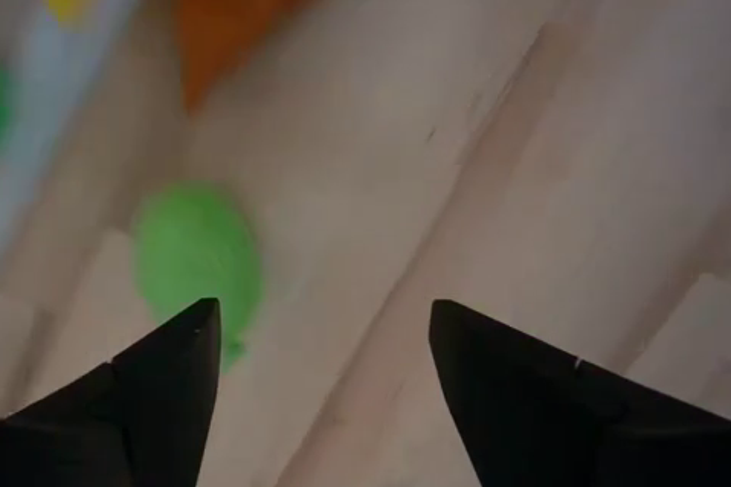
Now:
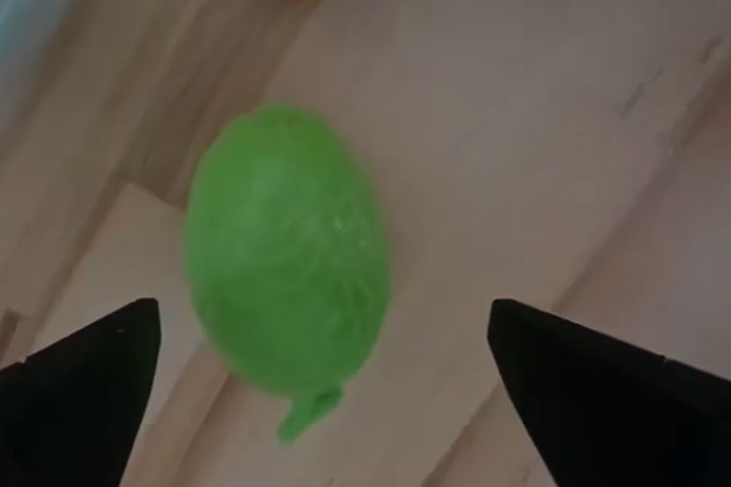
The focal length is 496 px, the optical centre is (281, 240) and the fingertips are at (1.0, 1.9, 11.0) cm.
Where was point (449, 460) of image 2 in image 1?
[342, 385]
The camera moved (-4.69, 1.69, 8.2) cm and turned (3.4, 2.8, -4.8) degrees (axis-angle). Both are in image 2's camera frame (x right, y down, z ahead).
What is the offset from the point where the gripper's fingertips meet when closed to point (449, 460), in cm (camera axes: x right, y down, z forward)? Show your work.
Same point in image 1: (342, 385)
Lens distortion: small
Corrected for the turn = (342, 385) rotated by (-3.4, -2.8, 4.8) degrees = (305, 421)
Parallax in x = 305 - 449 = -144 px
Pixels from centre = 305 - 281 = 24 px
Depth = (focal length · move right - pixels from centre · move ahead) / parallax = (496 · (-4.69) - 24 · 8.2) / (-144) = (-2326.24 - 196.8) / (-144) = -2523.04 / (-144) = 17.5 cm
Right of the camera = (x - centre x) · depth / focal length = (449 - 281) · 17.5 / 496 = 5.9 cm
Down from the camera = (y - centre y) · depth / focal length = (460 - 240) · 17.5 / 496 = 7.8 cm
Offset = (right, down, depth) - fingertips = (5.9, 7.8, 17.5) - (1.0, 1.9, 11.0) = (4.9, 5.9, 6.5) cm
Would closing now pinch that exact spot? no
